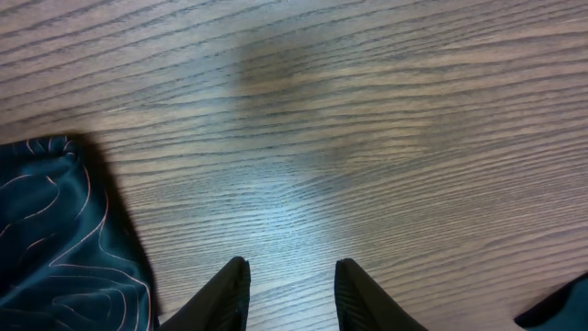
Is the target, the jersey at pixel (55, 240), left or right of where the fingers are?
left
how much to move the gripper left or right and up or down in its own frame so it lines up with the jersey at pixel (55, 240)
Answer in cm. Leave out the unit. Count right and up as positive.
[-16.4, -6.2]
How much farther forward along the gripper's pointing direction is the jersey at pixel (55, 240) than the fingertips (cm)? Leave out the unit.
9.1
